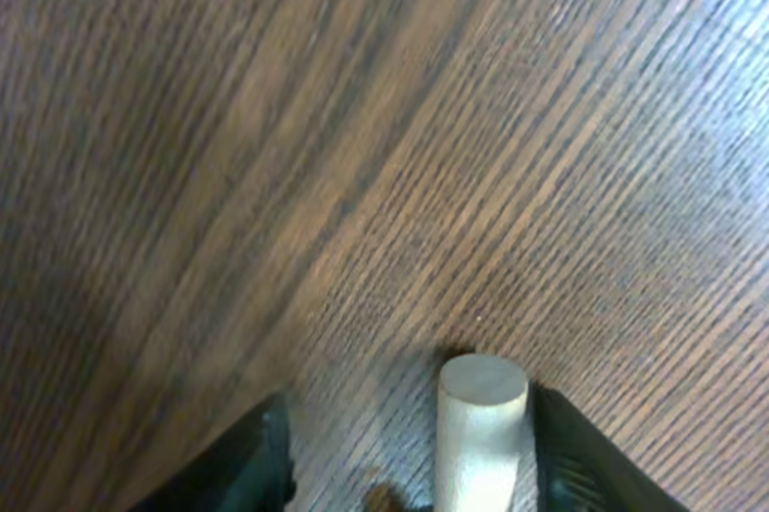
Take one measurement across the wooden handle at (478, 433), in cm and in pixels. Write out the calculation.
True span ~ 1.5 cm
Edges: (437, 432), (520, 435)
Span in pixels = sqrt((520 - 437)**2 + (435 - 432)**2) = 83 px
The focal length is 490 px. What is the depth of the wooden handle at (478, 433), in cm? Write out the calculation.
Depth = focal length * true span / span in pixels = 490 * 1.5 / 83 = 8.9 cm
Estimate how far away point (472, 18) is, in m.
0.08
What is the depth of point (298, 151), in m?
0.09
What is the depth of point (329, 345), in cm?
9.9
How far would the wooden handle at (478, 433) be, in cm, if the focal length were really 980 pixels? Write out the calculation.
Depth = focal length * true span / span in pixels = 980 * 1.5 / 83 = 17.7 cm
